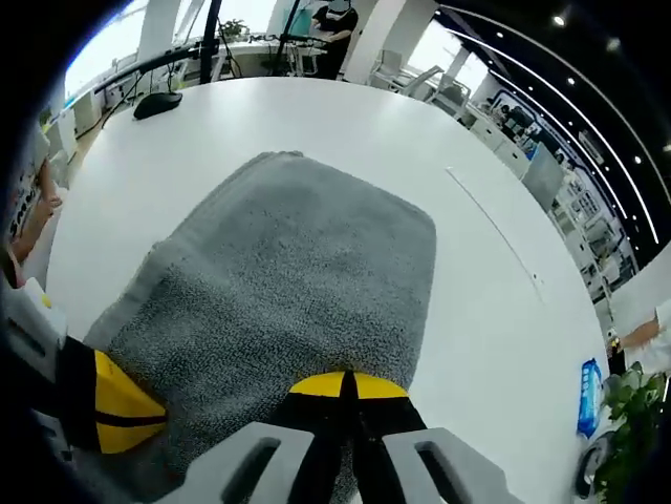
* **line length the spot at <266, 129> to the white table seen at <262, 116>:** 5.0 cm
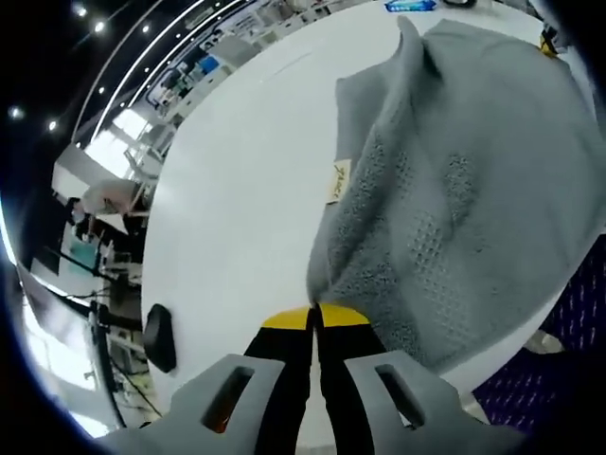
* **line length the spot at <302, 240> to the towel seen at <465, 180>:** 12.5 cm
